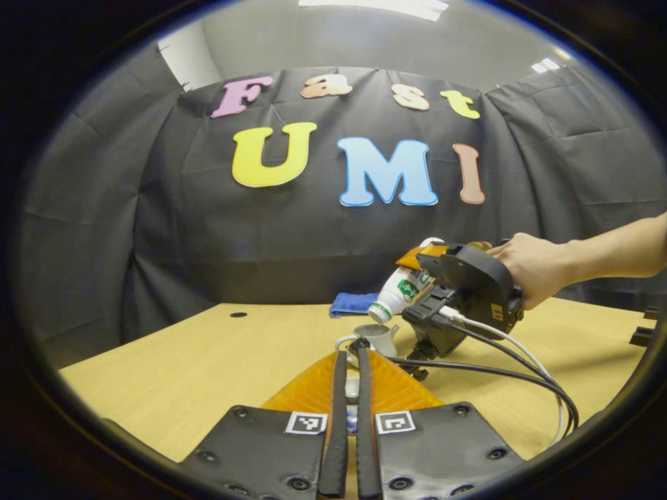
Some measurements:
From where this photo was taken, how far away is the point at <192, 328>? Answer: About 49.3 centimetres.
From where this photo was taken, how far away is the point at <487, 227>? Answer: About 78.6 centimetres.
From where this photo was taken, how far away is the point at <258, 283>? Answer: About 78.3 centimetres.
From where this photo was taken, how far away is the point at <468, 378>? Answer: About 23.6 centimetres.
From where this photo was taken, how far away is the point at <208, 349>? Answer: About 37.4 centimetres.
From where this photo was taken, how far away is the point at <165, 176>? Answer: About 73.7 centimetres.
